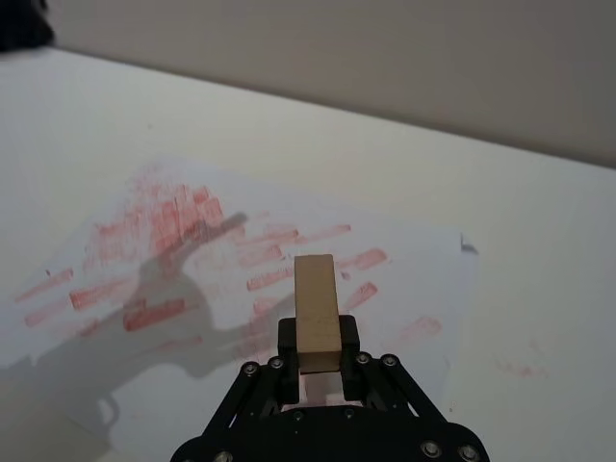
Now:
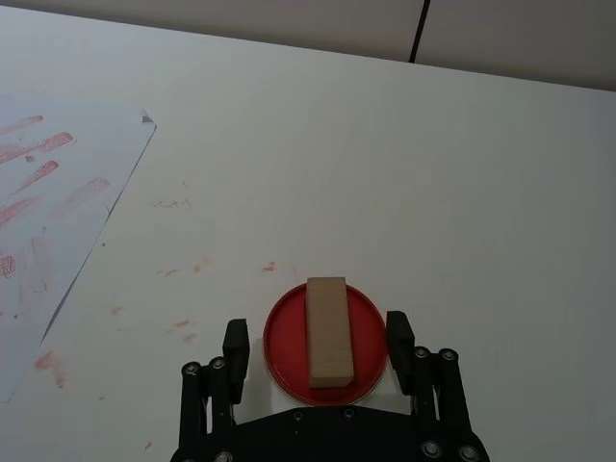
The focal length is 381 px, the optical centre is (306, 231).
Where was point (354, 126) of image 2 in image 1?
out of view
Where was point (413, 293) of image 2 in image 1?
out of view
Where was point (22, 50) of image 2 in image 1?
[320, 148]
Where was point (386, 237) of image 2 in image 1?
out of view
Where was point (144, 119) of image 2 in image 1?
[465, 248]
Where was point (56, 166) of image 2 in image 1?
[375, 290]
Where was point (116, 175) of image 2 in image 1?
[446, 316]
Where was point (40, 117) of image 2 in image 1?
[348, 227]
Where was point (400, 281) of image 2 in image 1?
out of view
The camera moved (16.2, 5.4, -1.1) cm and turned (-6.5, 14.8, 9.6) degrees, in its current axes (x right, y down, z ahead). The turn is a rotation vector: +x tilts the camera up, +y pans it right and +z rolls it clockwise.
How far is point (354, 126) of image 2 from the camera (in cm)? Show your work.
Match in image 1: out of view, so can't triangulate
Depth ≈ 29.1 cm
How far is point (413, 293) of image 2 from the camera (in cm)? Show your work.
Match in image 1: out of view, so can't triangulate
Depth ≈ 21.8 cm
